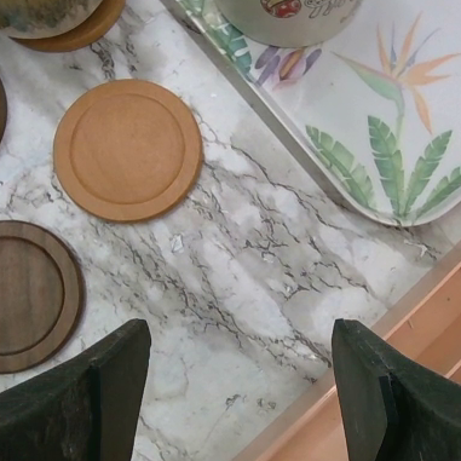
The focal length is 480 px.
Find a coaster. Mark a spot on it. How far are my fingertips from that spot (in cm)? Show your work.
Where the fingertips would meet: pixel (240, 328), depth ≈ 14.9 cm
Coaster: pixel (6, 284), depth ≈ 27.7 cm
Ahead = object depth - fingertip depth = 27.7 - 14.9 = 12.8 cm
Right of the fingertips ≈ -14.3 cm
Down from the fingertips ≈ -0.9 cm
Distance = sqrt(ahead^2 + right^2 + down^2) = sqrt(12.8^2 + (-14.3)^2 + (-0.9)^2) = 19.2 cm
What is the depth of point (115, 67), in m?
0.300
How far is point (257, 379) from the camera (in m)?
0.284
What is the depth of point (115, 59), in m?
0.301
